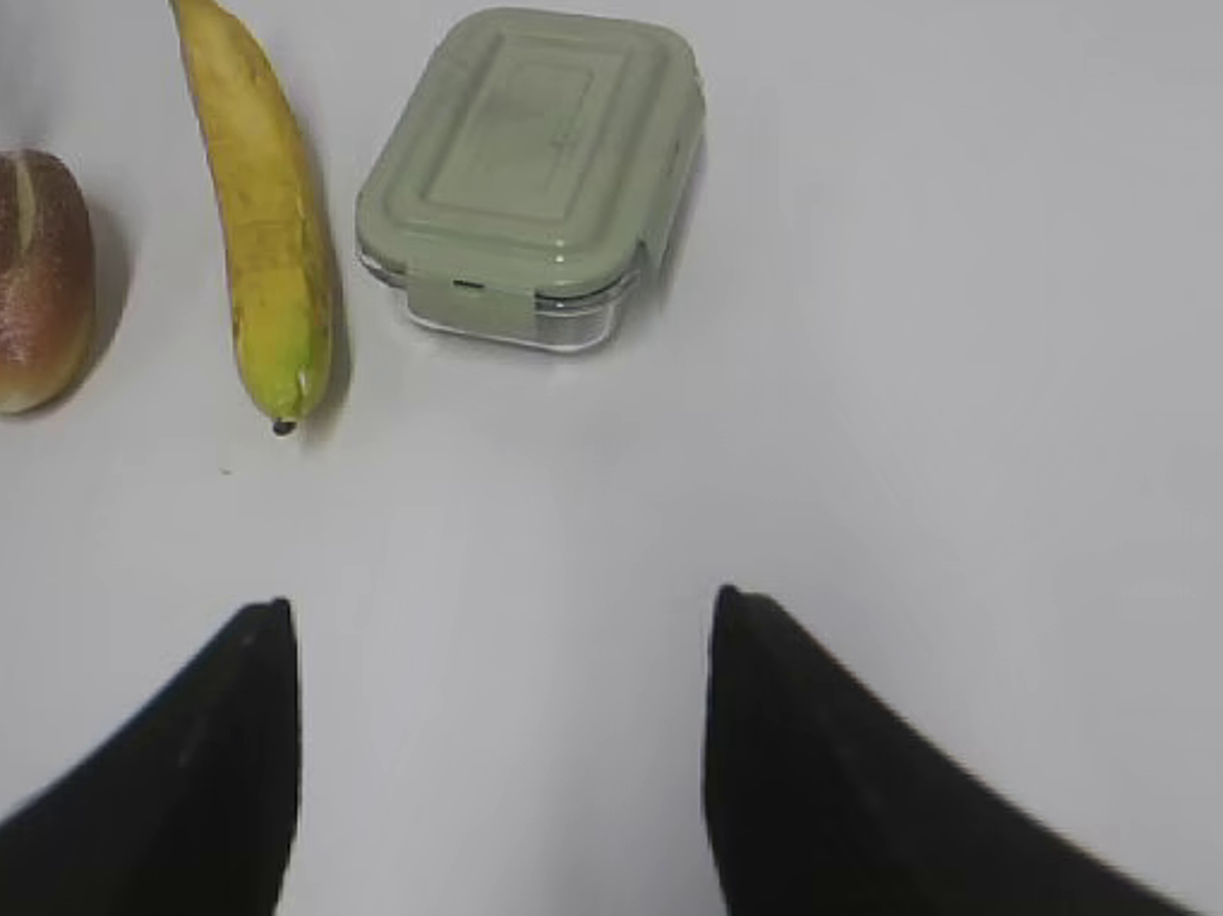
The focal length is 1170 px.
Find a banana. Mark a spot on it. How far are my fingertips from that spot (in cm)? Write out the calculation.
Where the fingertips would meet: pixel (500, 682), depth ≈ 12.1 cm
Banana: pixel (279, 262), depth ≈ 43.1 cm
Ahead = object depth − fingertip depth = 43.1 − 12.1 = 31.0 cm
Right of the fingertips ≈ -8.4 cm
Down from the fingertips ≈ -8.9 cm
Straight-line distance = √(ahead² + right² + down²) = √(31.0² + (-8.4)² + (-8.9)²) = 33.3 cm
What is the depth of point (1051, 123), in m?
0.490
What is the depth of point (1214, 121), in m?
0.483
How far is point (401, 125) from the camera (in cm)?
43.8
